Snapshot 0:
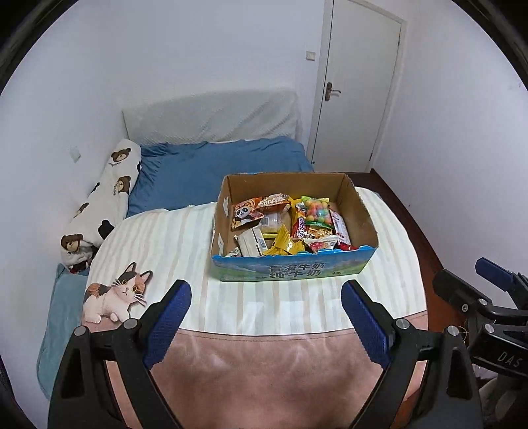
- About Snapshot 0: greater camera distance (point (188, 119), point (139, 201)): Point (188, 119).
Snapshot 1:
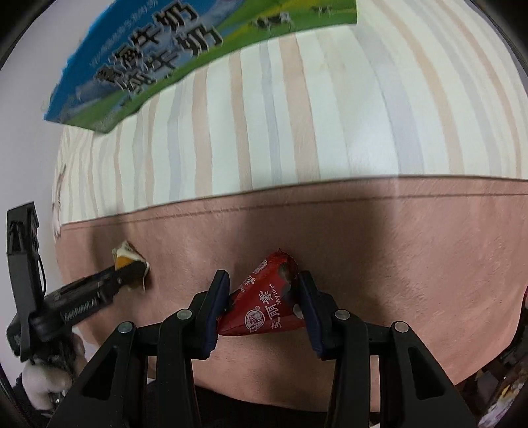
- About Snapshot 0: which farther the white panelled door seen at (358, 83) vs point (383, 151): Point (383, 151).
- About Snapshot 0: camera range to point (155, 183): 1.20 m.
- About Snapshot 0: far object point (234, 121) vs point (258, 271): Point (234, 121).
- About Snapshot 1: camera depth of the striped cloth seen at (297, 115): 0.12 m.
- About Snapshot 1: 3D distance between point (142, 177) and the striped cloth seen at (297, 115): 0.16 m.
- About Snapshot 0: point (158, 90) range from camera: 1.21 m.
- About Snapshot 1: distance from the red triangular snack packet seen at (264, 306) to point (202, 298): 0.03 m.
